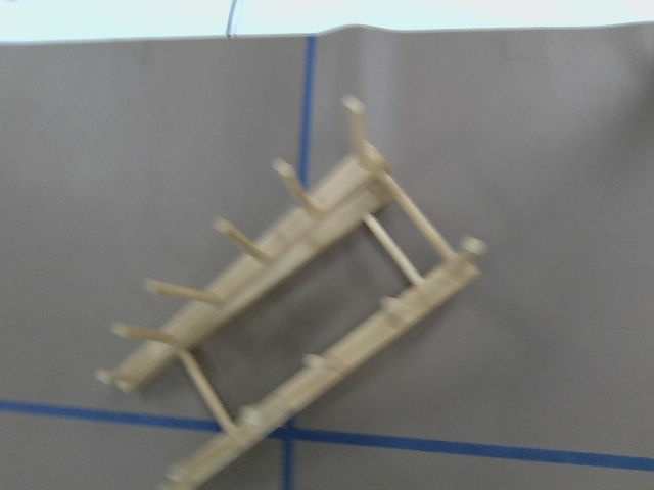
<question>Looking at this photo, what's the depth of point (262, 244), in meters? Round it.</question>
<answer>0.43 m</answer>
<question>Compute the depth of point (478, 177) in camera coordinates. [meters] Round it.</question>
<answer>0.43 m</answer>
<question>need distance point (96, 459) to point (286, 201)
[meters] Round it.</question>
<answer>0.29 m</answer>
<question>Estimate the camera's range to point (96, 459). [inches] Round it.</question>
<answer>17 in</answer>
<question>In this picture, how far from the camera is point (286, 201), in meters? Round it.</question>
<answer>0.46 m</answer>
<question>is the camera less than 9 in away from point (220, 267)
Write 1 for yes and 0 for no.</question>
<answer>0</answer>
